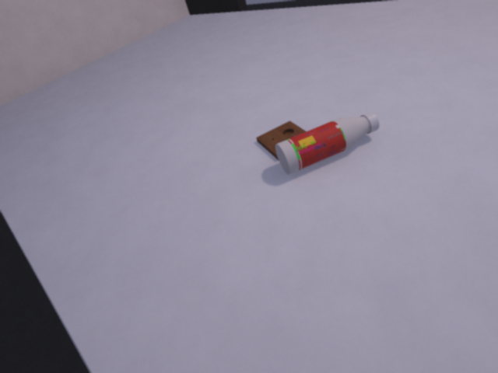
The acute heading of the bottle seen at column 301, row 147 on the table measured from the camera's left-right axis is 19 degrees.
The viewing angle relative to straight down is 49 degrees.
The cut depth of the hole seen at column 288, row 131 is 0.7 centimetres.
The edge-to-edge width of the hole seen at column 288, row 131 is 2.0 centimetres.
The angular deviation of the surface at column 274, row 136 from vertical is 90 degrees.
